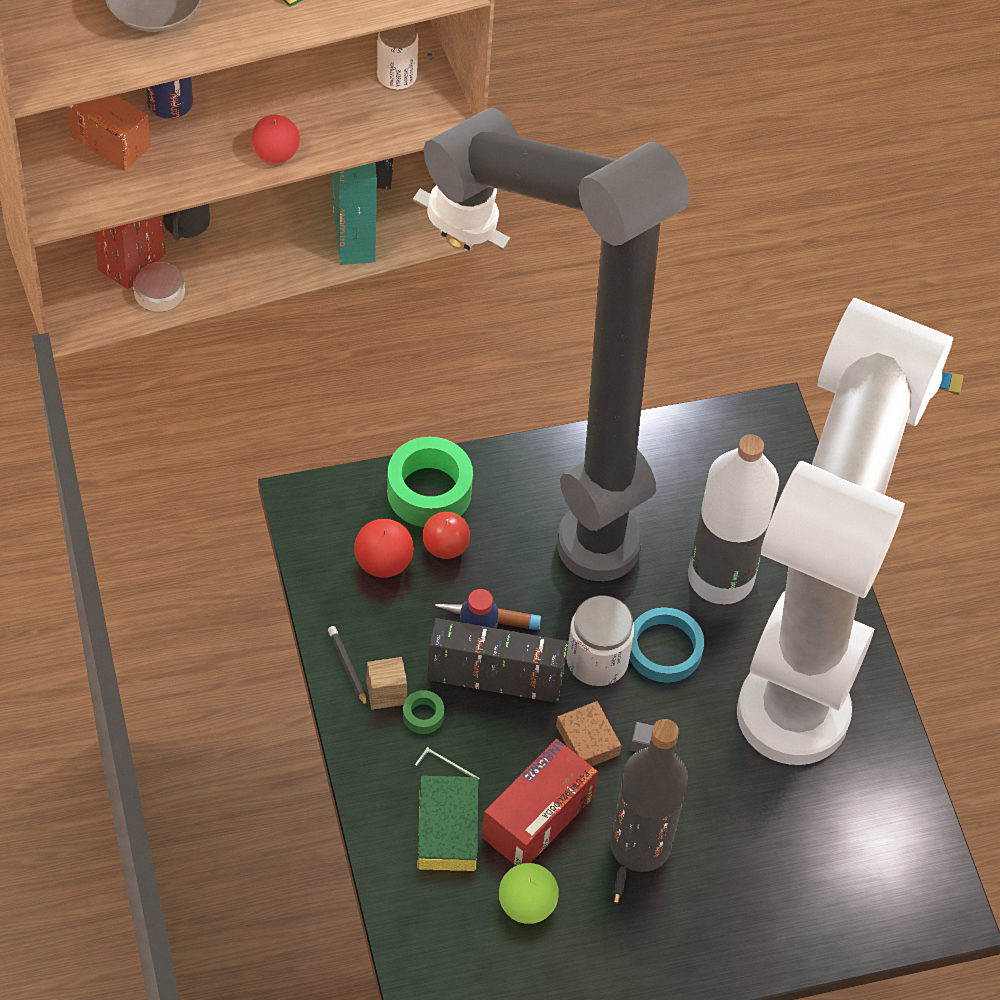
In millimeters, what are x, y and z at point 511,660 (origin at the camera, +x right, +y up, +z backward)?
(14, -200, -3379)

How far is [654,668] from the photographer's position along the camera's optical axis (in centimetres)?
345.8

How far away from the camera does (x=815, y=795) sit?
339.9 cm

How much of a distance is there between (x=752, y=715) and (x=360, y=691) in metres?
0.495

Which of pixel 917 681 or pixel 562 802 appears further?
pixel 917 681

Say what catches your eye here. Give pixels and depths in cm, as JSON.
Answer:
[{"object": "pencil", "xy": [347, 664], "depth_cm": 345.5}]

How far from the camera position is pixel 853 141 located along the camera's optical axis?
4.845m

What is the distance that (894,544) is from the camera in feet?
14.418

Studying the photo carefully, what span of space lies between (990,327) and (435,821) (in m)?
1.752

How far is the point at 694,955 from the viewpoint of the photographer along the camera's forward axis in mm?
3276

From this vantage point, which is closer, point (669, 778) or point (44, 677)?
point (669, 778)

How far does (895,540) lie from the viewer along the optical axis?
4.399 meters

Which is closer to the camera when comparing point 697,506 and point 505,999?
point 505,999

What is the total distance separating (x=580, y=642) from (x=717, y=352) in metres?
1.286

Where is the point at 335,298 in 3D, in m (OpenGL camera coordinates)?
(-0.279, 0.342, -4.603)

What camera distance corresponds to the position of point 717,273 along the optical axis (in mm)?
4672

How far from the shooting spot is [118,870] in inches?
158.35

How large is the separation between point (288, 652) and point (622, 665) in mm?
930
